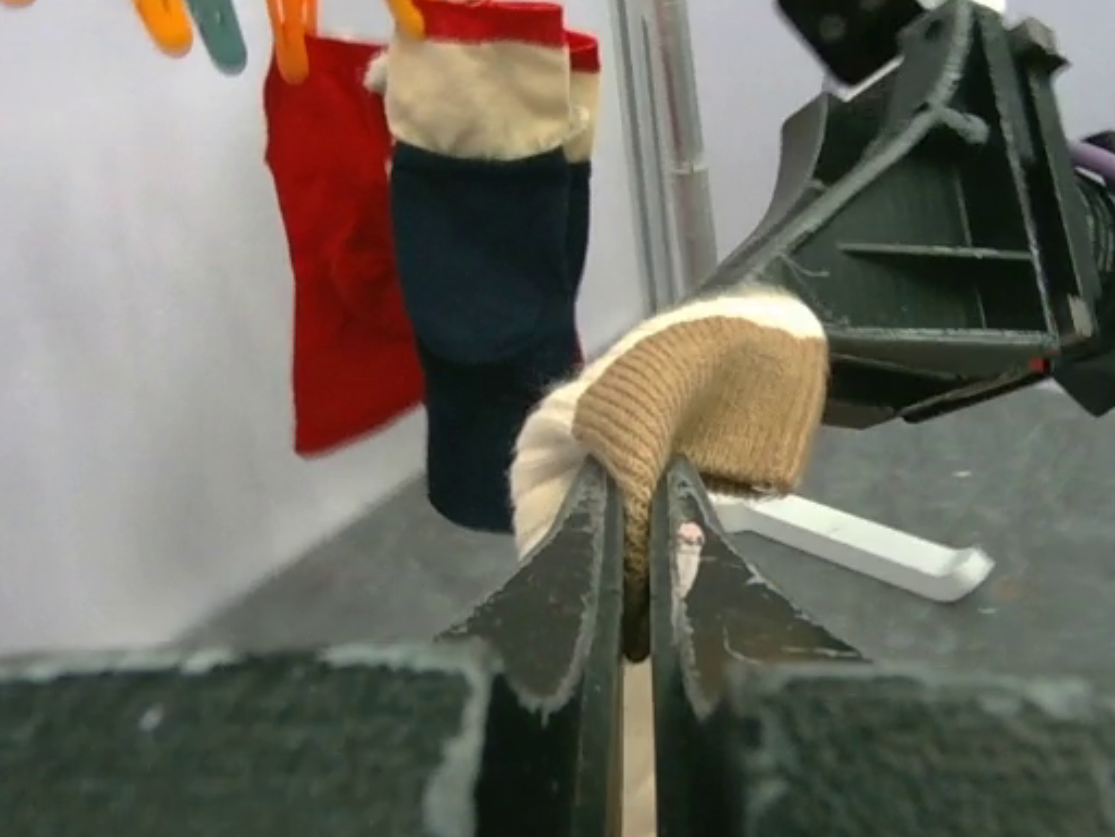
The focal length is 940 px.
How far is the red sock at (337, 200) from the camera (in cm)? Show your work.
Real span: about 20.8 cm
Endpoints: (322, 39), (361, 435)
Span in pixels = sqrt((361 - 322)^2 + (435 - 39)^2) = 398 px
Distance = focal length * real span / span in pixels = 940 * 20.8 / 398 = 49.1 cm
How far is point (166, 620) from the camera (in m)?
0.619
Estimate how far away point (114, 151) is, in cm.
55.7
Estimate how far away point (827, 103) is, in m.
0.281
